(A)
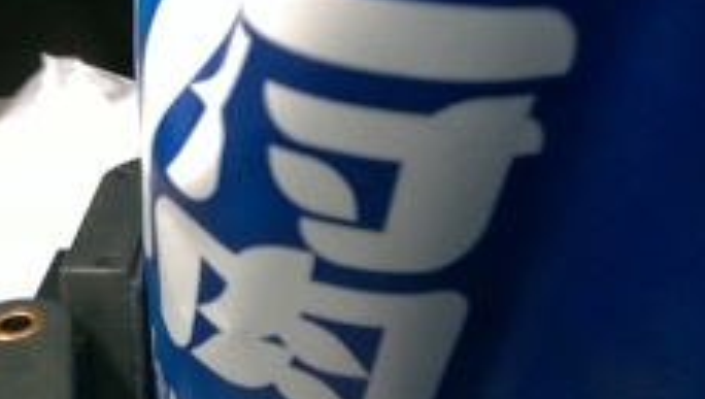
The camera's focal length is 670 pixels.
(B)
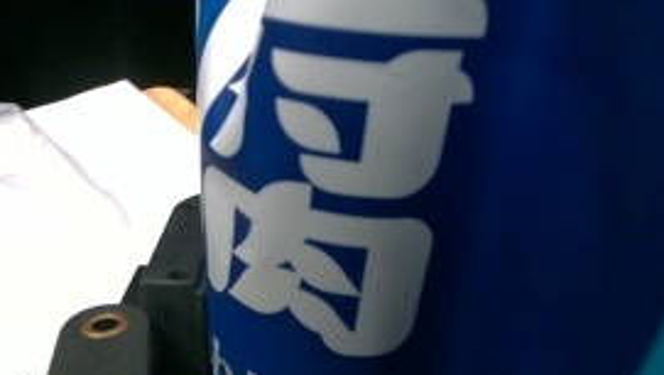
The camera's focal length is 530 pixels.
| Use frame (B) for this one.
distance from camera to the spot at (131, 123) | 0.611 m |
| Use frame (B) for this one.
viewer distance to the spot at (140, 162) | 0.557 m |
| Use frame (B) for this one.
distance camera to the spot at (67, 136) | 0.569 m |
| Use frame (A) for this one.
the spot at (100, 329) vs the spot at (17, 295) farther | the spot at (17, 295) |
